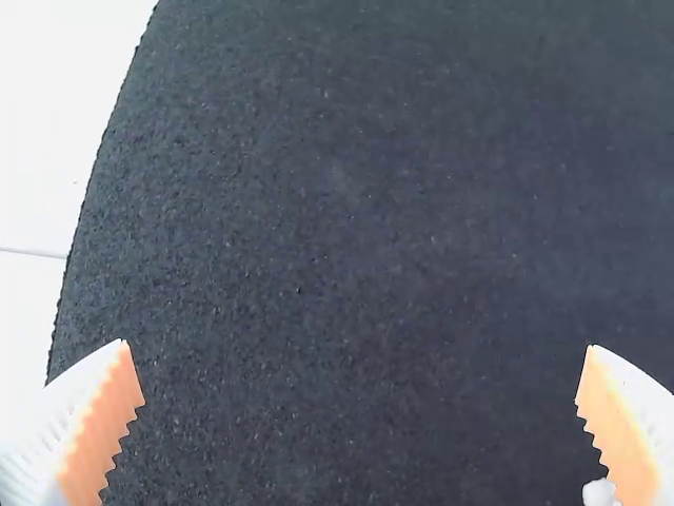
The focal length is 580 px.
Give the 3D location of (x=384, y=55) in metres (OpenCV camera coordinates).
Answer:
(0.012, -0.118, 0.312)

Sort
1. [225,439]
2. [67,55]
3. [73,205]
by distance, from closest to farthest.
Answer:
1. [225,439]
2. [73,205]
3. [67,55]

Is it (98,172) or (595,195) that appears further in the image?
(595,195)

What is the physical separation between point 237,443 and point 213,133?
0.150 m

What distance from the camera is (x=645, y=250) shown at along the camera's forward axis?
0.941 feet

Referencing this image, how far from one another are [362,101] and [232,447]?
18.4 cm

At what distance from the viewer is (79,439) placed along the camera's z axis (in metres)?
0.091

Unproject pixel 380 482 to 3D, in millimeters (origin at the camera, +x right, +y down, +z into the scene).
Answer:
(7, 89, 223)

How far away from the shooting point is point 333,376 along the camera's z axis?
23.8 cm

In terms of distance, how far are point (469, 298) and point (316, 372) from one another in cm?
7.7

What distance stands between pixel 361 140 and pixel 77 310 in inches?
6.33

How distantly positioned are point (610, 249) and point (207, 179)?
0.680 ft

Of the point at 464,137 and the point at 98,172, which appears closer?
the point at 98,172

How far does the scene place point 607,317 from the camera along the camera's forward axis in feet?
0.875

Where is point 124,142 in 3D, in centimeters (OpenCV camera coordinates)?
(-12.1, -6.1, 26.7)

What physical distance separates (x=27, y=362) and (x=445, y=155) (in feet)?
0.755

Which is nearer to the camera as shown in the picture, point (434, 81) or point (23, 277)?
point (23, 277)

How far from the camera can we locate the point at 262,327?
0.242m

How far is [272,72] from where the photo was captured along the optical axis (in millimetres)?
296

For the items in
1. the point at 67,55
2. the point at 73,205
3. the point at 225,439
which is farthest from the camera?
the point at 67,55

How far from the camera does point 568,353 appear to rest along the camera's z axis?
0.257 metres

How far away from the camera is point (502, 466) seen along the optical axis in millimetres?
232

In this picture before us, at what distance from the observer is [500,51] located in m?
0.329
